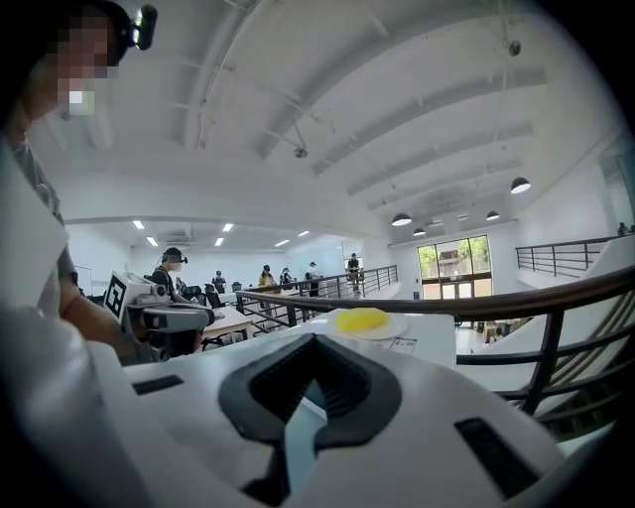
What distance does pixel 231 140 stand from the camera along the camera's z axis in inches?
79.38

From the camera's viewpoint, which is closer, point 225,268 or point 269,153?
point 269,153

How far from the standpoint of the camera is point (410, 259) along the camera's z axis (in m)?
6.492

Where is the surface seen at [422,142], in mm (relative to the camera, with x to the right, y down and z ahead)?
(2392, -2630, 2485)

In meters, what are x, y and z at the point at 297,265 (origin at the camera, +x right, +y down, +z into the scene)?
(-0.839, 0.319, 6.332)

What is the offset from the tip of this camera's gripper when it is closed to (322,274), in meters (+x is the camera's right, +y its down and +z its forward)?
(0.243, 0.585, 5.673)

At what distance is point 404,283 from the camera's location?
675.0cm

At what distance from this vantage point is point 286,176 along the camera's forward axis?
3.111m

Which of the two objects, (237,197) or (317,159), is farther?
(317,159)

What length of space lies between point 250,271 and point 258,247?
1129 millimetres

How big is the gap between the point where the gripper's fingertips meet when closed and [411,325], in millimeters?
367

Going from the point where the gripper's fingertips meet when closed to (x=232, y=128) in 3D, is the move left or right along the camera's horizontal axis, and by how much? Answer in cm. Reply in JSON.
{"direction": "left", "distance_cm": 135.7}

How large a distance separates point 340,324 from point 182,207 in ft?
8.766

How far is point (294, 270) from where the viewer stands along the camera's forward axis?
6382 millimetres

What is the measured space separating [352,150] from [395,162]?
4.681 ft

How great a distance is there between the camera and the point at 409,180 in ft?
12.525

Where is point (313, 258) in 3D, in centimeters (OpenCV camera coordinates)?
(-15.4, 2.2, 600.4)

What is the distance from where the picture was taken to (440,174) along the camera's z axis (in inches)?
131.58

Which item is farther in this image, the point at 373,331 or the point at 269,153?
the point at 269,153

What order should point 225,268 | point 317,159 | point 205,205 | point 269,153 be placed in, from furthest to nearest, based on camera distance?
point 225,268
point 317,159
point 269,153
point 205,205

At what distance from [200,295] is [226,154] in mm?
2614

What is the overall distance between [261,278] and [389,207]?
5253mm

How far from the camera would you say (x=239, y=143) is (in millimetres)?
2140

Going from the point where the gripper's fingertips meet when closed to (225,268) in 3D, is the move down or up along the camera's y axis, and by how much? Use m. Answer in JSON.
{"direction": "down", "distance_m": 0.392}

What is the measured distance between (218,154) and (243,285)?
530.4 centimetres

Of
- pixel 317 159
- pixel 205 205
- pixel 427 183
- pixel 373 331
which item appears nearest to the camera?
pixel 373 331

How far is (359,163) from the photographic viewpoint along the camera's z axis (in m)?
3.333
